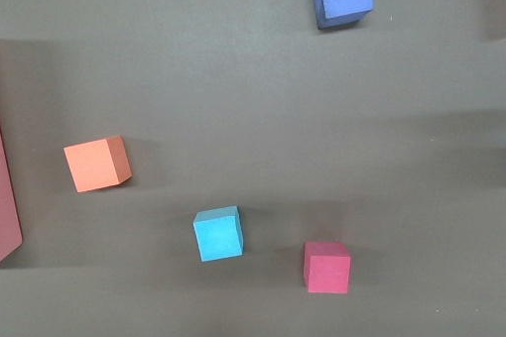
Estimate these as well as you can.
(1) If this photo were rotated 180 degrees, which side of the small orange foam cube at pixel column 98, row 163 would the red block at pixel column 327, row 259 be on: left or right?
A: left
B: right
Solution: A
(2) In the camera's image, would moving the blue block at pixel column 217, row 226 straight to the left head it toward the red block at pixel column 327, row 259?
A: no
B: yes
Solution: A
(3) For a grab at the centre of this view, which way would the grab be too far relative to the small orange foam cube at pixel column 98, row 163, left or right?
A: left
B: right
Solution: B
